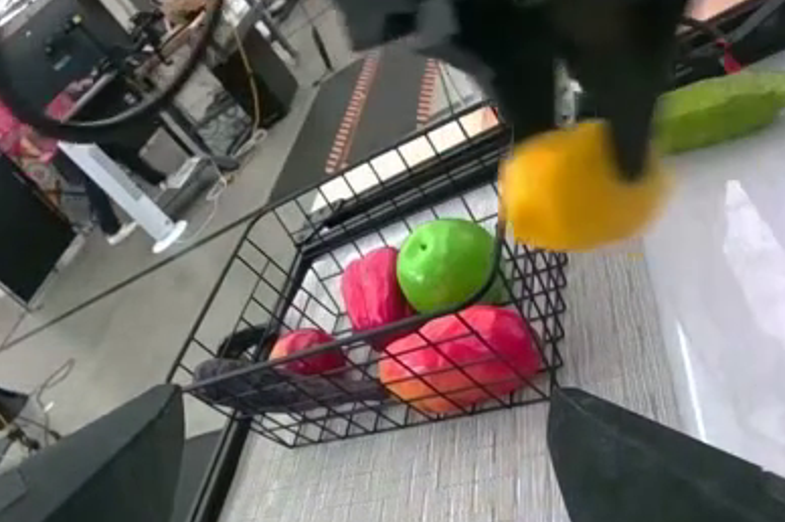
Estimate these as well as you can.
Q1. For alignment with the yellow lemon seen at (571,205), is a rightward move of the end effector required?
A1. yes

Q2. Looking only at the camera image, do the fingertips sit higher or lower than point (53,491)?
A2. higher

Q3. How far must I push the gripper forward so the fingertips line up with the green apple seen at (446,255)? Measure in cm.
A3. ~35.9 cm

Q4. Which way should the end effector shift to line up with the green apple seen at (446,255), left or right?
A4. right

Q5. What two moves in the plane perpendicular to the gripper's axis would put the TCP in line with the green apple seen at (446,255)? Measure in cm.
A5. 8.7 cm to the right and 7.7 cm down

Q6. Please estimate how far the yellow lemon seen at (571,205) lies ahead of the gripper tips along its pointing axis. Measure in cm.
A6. ~13.9 cm

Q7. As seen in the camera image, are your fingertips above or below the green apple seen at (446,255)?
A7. below

